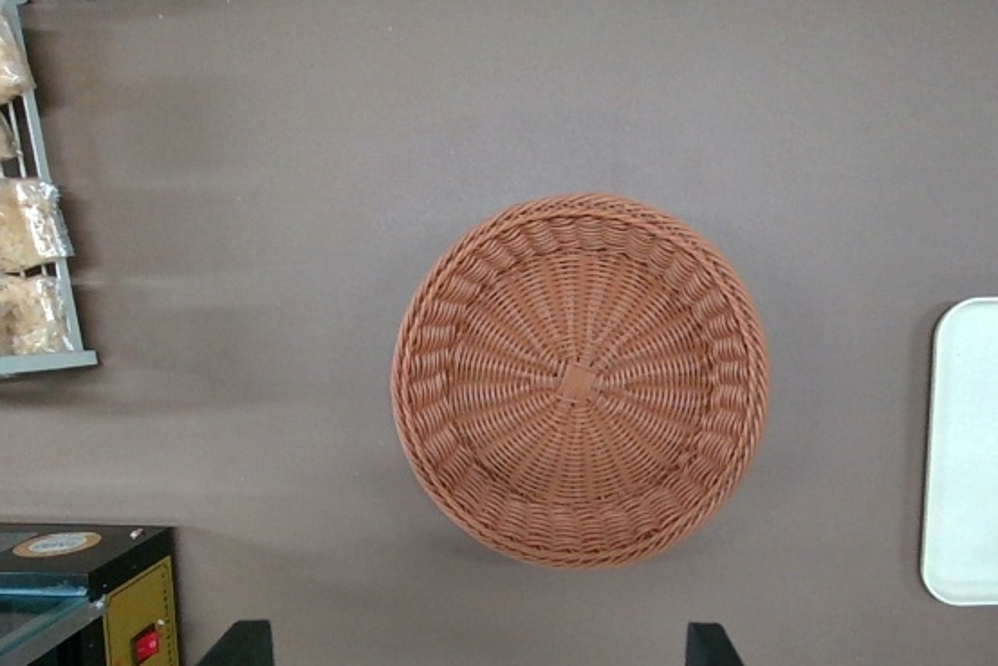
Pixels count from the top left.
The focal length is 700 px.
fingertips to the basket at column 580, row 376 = 431 millimetres
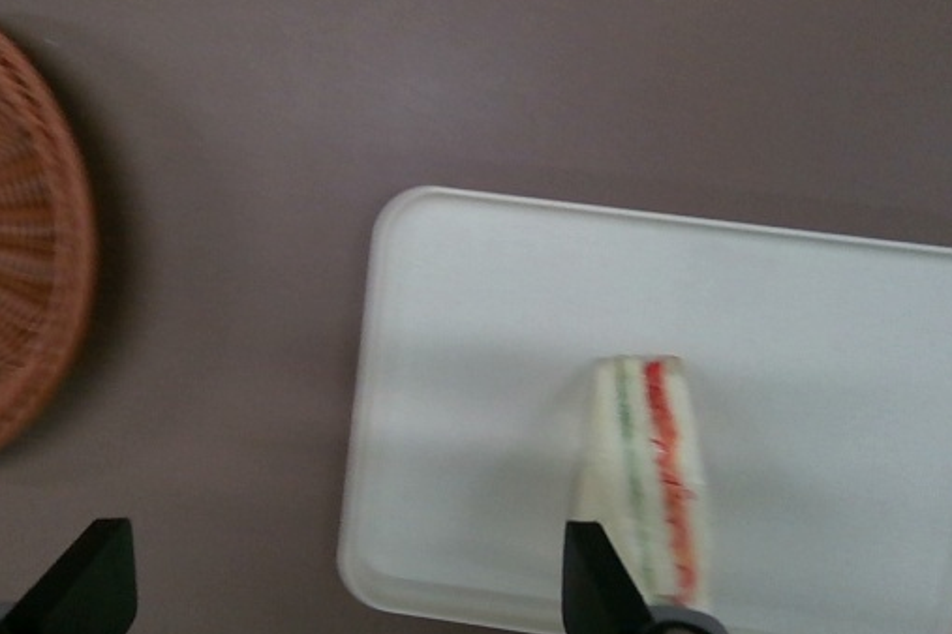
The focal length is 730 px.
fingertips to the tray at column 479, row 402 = 284 millimetres
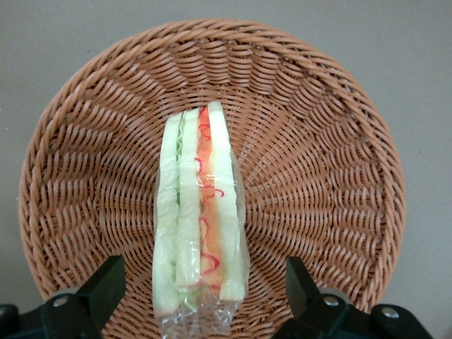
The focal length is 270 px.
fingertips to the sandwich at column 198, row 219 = 29 millimetres
